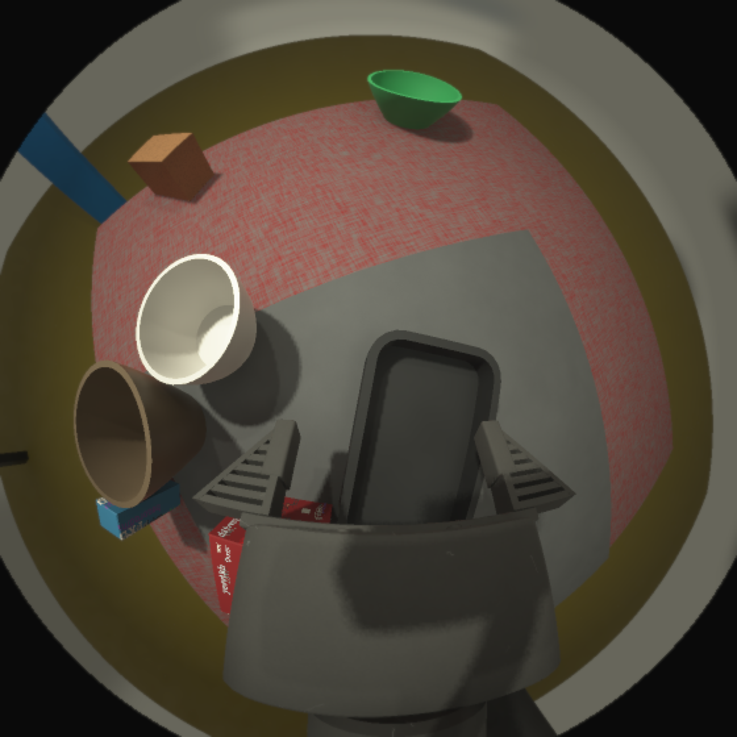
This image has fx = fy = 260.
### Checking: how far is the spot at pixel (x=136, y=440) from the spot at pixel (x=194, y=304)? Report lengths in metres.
about 0.110 m

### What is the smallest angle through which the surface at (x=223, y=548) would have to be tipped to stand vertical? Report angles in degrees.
about 89 degrees

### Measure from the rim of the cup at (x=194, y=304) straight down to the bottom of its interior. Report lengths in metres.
about 0.053 m

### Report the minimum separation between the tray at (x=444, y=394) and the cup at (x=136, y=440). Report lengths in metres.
about 0.098 m

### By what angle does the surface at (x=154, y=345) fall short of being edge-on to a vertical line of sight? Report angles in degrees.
about 4 degrees

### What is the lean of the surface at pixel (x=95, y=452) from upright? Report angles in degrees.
about 7 degrees

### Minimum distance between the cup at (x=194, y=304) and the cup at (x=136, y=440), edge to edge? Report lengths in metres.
about 0.003 m

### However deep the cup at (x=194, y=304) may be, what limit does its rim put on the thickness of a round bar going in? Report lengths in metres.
about 0.068 m

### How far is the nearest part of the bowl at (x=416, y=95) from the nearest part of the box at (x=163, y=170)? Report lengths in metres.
about 0.189 m

